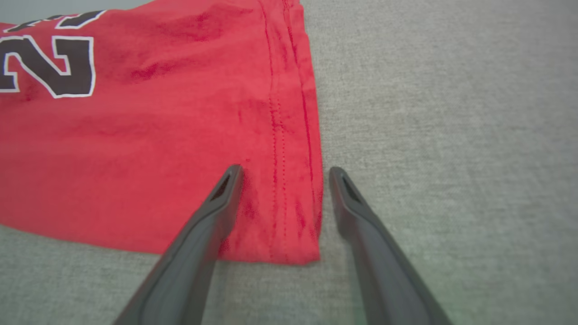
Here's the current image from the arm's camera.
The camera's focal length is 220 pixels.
the spot at x=83, y=101 or the spot at x=102, y=195 farther away: The spot at x=83, y=101.
the spot at x=377, y=48 z-depth: 0.14 m.
estimated 3D distance, the spot at x=44, y=106 to the spot at x=102, y=195: 0.10 m.
depth reading for the spot at x=44, y=106: 0.14 m.
the spot at x=132, y=145 range from camera: 0.12 m.
the spot at x=362, y=179 range from camera: 0.10 m.
